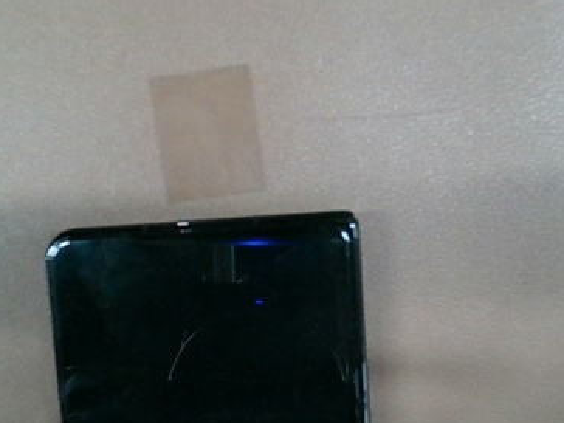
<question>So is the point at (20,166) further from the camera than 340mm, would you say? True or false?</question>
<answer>false</answer>
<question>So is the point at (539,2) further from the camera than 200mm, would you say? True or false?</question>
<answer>false</answer>
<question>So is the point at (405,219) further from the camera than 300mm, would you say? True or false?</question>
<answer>false</answer>
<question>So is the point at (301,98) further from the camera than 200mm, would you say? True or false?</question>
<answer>false</answer>
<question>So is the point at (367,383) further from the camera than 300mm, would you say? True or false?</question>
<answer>false</answer>
